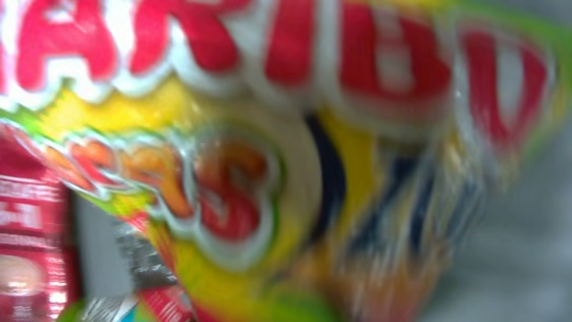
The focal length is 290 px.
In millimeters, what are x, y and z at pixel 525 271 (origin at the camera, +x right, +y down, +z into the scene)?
(75, 35, 90)

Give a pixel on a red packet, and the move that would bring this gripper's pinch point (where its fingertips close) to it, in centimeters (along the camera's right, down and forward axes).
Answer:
[31,241], offset (-8.3, -0.7, 0.0)

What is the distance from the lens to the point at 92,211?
98 millimetres

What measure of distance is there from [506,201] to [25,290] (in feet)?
0.523

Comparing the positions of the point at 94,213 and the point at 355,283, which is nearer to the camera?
the point at 355,283

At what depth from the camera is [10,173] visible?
0.090 m

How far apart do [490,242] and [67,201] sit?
0.135 m

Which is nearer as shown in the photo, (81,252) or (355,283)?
(355,283)

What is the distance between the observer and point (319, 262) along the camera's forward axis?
0.061 meters

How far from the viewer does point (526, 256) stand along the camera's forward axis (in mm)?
88

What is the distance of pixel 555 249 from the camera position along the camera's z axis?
8.8 cm

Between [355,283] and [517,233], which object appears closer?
[355,283]

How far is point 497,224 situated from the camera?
0.285ft

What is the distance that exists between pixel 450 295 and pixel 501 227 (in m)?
0.027

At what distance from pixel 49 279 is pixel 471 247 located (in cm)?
14.0

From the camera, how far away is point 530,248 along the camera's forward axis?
87 millimetres

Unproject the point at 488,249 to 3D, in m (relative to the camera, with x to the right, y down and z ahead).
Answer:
(0.062, 0.027, 0.089)

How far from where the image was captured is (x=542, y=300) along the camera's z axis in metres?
0.092
